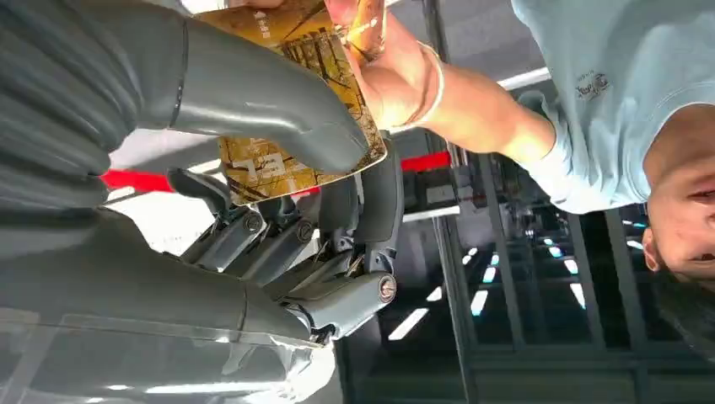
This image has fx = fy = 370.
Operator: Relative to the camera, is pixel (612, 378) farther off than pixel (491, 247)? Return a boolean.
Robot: False
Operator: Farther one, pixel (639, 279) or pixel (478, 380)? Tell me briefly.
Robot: The farther one is pixel (478, 380).
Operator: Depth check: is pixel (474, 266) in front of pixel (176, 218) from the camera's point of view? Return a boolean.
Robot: False
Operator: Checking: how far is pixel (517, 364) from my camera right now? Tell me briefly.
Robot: Roughly 3.16 m.
